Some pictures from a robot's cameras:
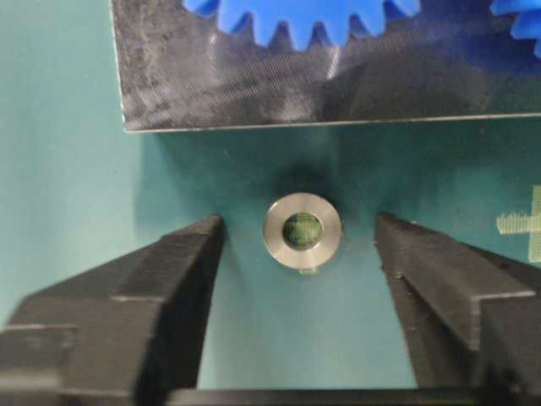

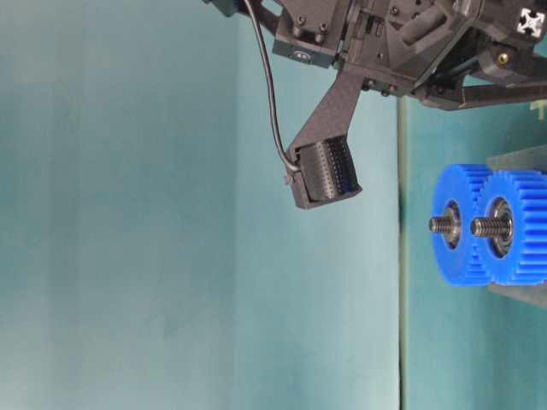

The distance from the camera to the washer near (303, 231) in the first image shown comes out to 0.168 m.
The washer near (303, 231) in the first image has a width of 0.024 m.
